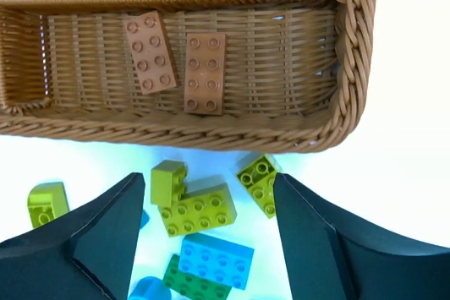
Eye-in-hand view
A curtain drawn sideways across the camera's view hides the orange-brown lego near (145, 30) sooner than the lime green brick near (47, 199). Was it drawn from the right or left? Answer: right
In the camera image, which way should you move to go from the orange-brown lego near (145, 30) toward the lime green brick near (47, 199), left or right? Answer: left
In top-left-origin pixel coordinates, is the y of the lime green brick near (47, 199) minus the y of the orange-brown lego near (145, 30) positive or negative? Answer: positive
